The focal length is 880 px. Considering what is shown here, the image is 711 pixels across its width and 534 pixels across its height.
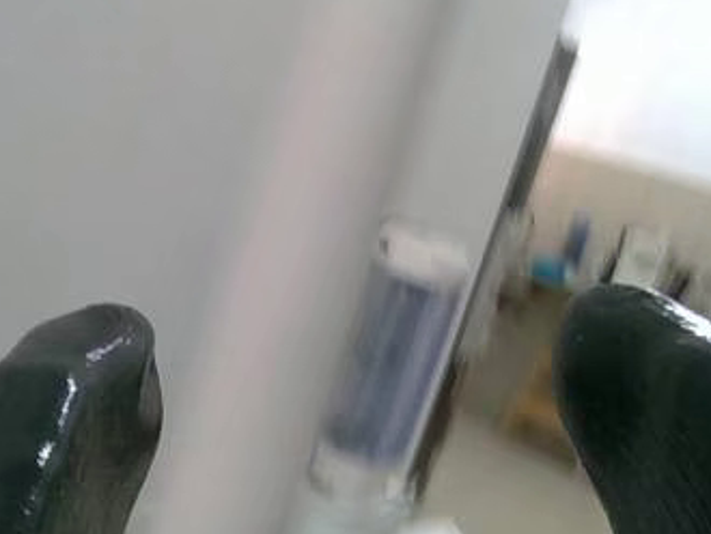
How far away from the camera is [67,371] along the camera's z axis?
74 mm

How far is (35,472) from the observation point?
0.06 meters

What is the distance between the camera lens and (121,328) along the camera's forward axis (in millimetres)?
89

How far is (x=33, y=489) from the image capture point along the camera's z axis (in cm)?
6.1

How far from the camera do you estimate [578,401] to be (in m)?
0.10

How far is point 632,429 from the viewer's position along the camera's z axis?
8.6 cm

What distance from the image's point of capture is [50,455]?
6.4 cm

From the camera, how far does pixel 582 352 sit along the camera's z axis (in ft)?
0.32

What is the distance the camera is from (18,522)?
5.9cm
